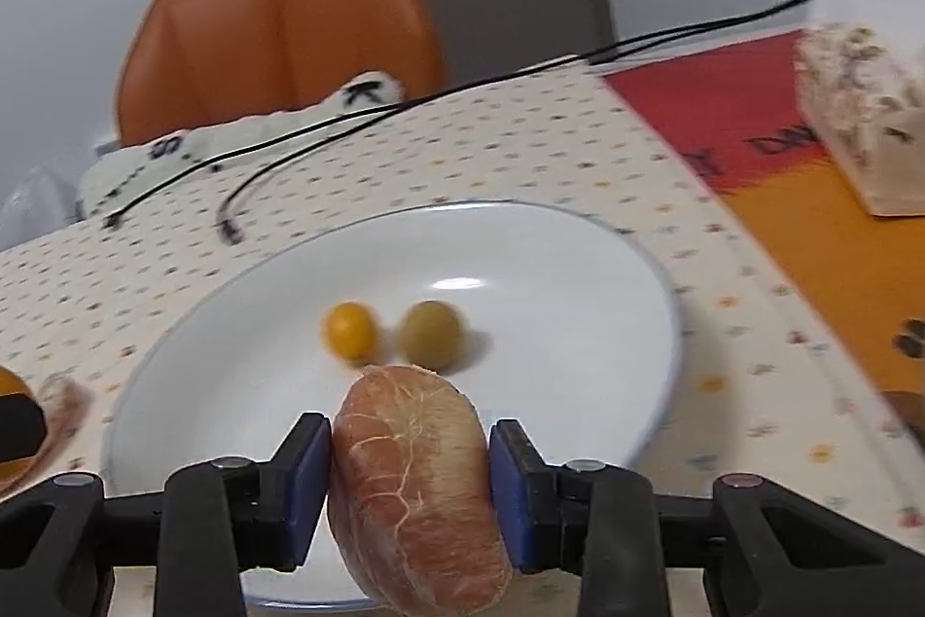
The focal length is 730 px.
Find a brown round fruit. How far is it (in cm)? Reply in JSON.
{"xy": [434, 329], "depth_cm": 27.6}
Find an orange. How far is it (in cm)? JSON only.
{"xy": [347, 324], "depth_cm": 29.5}
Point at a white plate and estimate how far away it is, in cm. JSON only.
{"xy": [575, 320], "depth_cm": 26.8}
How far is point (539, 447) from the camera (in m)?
0.23
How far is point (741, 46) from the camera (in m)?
0.53
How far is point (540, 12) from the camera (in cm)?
176.0
